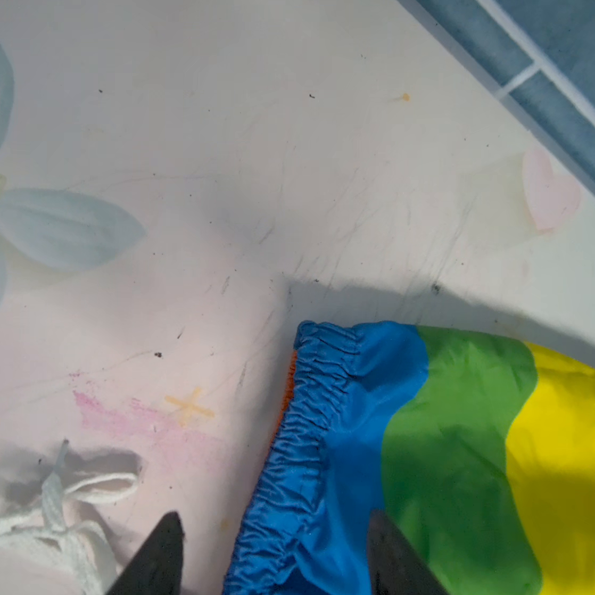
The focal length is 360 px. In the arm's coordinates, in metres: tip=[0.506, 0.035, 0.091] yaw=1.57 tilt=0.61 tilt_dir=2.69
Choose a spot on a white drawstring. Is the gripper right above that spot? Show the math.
White drawstring: pixel (59, 546)
Spot straight below the gripper: (220, 440)
Error right in the image ≈ -0.068 m
Error up in the image ≈ -0.036 m
Image right, in the arm's axes = (cos(yaw), sin(yaw)) = (cos(1.57), sin(1.57)) = (0.001, 1.000)
Image up, in the arm's axes = (-sin(yaw), cos(yaw)) = (-1.000, 0.001)
Move = error right × image right + error up × image up = -0.068 × (0.001, 1.000) + (-0.036) × (-1.000, 0.001) = (0.036, -0.068) m
Target = tip + move = (0.506, 0.035) + (0.036, -0.068) = (0.542, -0.033) m
Length of the move = √(0.036² + (-0.068)²) = 0.077 m
Lined up (within 0.02 m)? 0.077 ≥ 0.02, so no
